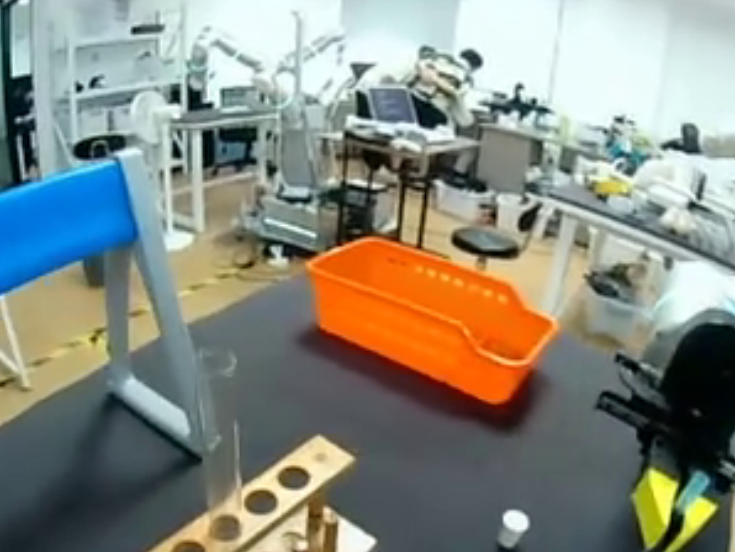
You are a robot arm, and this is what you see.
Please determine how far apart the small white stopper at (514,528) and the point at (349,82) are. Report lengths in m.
3.291 metres
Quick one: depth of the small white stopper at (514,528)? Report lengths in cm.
37.0 centimetres
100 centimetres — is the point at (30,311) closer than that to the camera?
no
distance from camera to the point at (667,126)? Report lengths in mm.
4218 millimetres
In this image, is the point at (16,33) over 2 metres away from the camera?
yes
